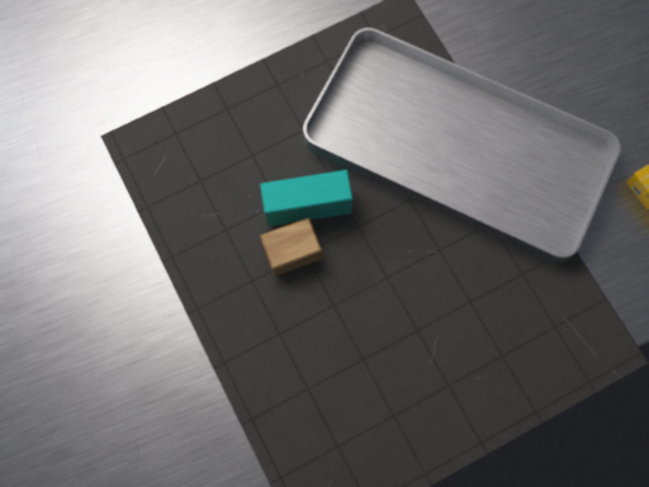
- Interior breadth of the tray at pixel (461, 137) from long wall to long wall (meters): 0.128 m
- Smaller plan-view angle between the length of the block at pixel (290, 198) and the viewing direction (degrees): 83 deg
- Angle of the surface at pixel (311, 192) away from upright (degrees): 90 deg
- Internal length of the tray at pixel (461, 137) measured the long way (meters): 0.266 m
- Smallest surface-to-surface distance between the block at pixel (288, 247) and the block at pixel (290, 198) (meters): 0.006 m
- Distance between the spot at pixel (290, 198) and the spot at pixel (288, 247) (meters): 0.043 m
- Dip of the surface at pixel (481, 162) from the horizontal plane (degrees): 0 deg
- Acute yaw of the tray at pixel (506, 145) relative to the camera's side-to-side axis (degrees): 27 deg
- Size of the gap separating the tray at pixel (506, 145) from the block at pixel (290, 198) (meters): 0.015 m
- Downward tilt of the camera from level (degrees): 74 deg
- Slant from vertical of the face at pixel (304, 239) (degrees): 90 deg
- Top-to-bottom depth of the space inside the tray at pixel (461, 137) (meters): 0.020 m
